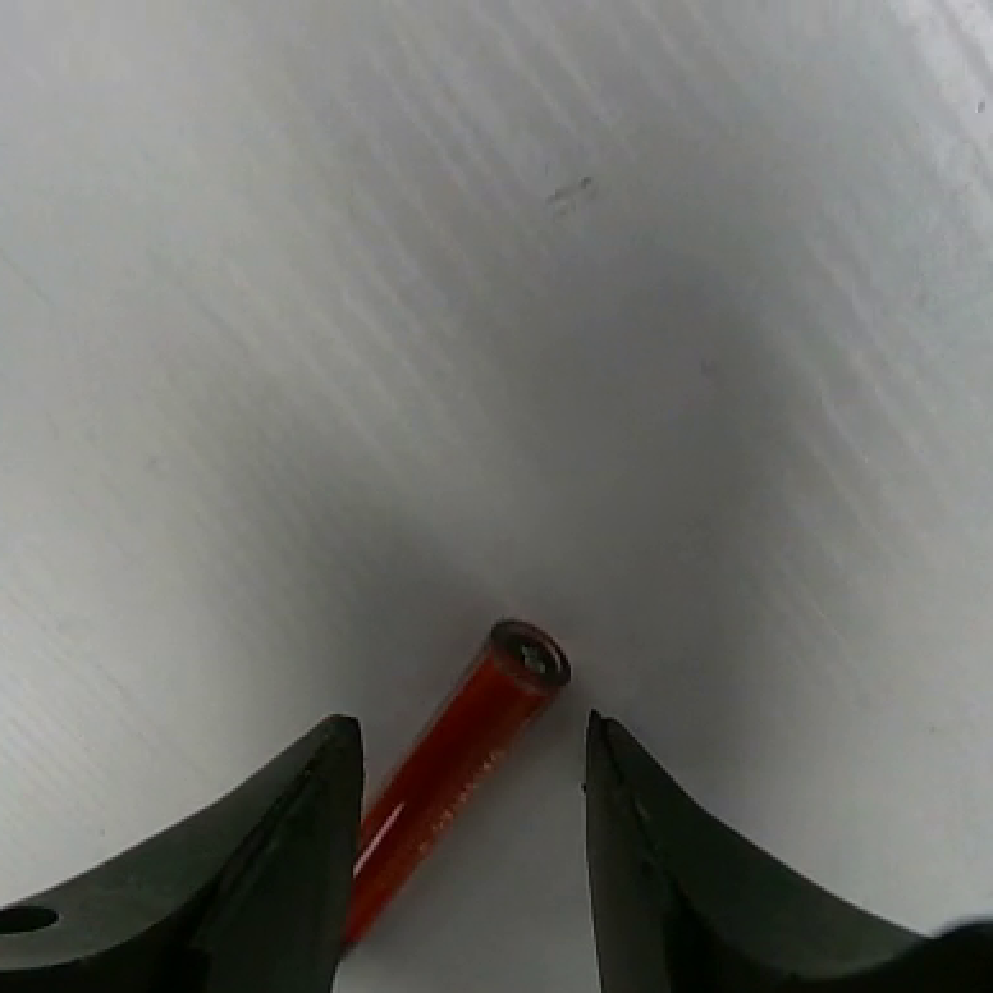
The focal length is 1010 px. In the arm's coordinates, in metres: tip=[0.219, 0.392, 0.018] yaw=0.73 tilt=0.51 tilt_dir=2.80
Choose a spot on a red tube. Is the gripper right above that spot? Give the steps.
Red tube: at (518, 671)
Where the gripper would land: (472, 741)
Offset right in the image ≈ 0.007 m
Offset up in the image ≈ 0.012 m
Image right, in the arm's axes = (cos(yaw), sin(yaw)) = (cos(0.73), sin(0.73)) = (0.745, 0.667)
Image up, in the arm's axes = (-sin(yaw), cos(yaw)) = (-0.667, 0.745)
Move = offset right × image right + offset up × image up = 0.007 × (0.745, 0.667) + 0.012 × (-0.667, 0.745) = (-0.003, 0.014) m
Goal = tip + move = (0.219, 0.392) + (-0.003, 0.014) = (0.216, 0.406) m
Distance to move = √((-0.003)² + 0.014²) = 0.014 m
Lined up (within 0.02 m)? 0.014 < 0.02, so yes
